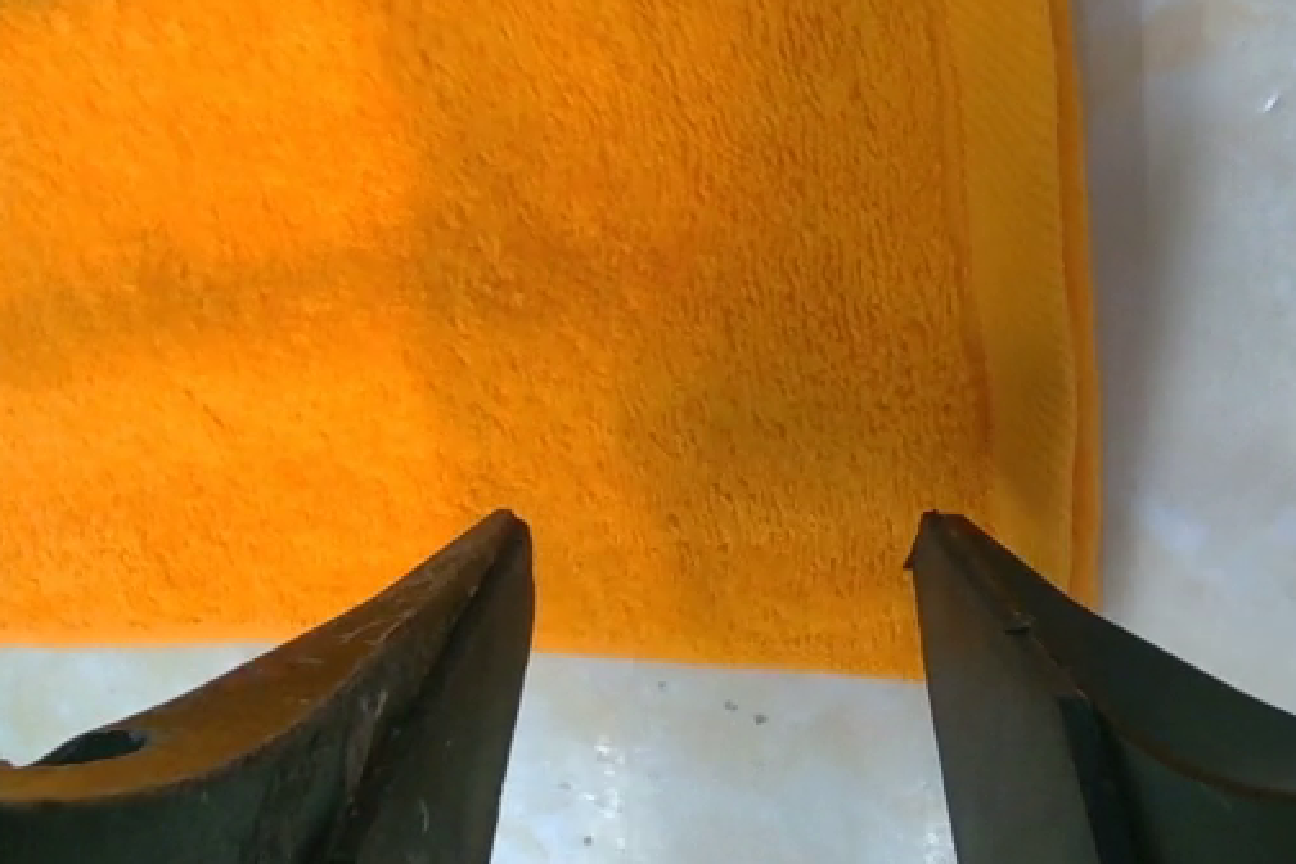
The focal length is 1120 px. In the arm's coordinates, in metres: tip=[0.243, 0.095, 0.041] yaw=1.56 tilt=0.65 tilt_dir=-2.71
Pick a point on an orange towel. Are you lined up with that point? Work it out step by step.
Orange towel: pixel (513, 183)
Spot straight below the gripper: (782, 466)
Gap right in the image ≈ -0.043 m
Gap up in the image ≈ 0.042 m
Image right, in the arm's axes = (cos(yaw), sin(yaw)) = (cos(1.56), sin(1.56)) = (0.011, 1.000)
Image up, in the arm's axes = (-sin(yaw), cos(yaw)) = (-1.000, 0.011)
Move = gap right · image right + gap up · image up = -0.043 · (0.011, 1.000) + 0.042 · (-1.000, 0.011) = (-0.042, -0.043) m
Goal = tip + move = (0.243, 0.095) + (-0.042, -0.043) = (0.201, 0.052) m
Distance to move = √((-0.042)² + (-0.043)²) = 0.060 m
Lined up (within 0.02 m)? 0.060 ≥ 0.02, so no
